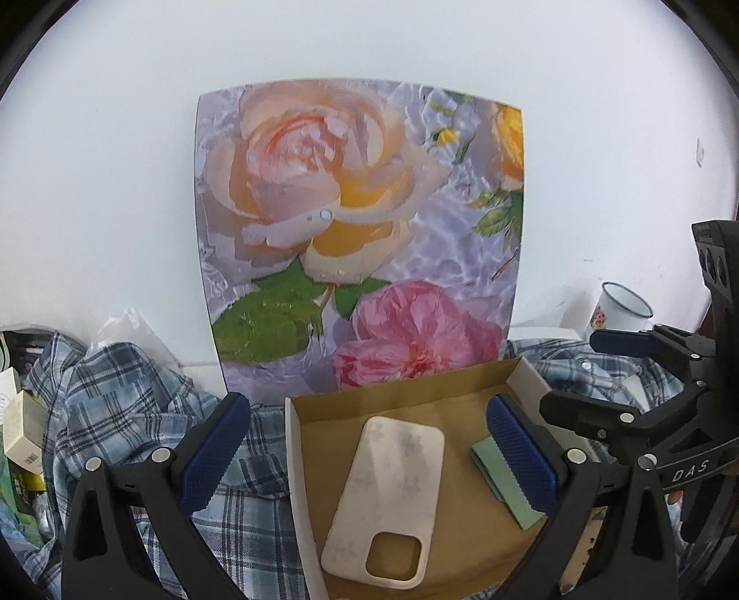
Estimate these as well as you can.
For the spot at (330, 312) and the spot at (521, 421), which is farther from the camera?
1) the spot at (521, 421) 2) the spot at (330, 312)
2) the spot at (330, 312)
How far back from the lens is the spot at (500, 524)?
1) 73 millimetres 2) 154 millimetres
2) 154 millimetres
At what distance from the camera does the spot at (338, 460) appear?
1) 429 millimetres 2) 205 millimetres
2) 205 millimetres
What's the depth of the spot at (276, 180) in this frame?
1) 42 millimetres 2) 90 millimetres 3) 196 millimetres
3) 196 millimetres
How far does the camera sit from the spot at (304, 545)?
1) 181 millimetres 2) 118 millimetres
2) 118 millimetres
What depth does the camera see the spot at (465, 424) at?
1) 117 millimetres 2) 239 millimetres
2) 239 millimetres
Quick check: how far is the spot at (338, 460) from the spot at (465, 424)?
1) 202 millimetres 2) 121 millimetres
2) 121 millimetres
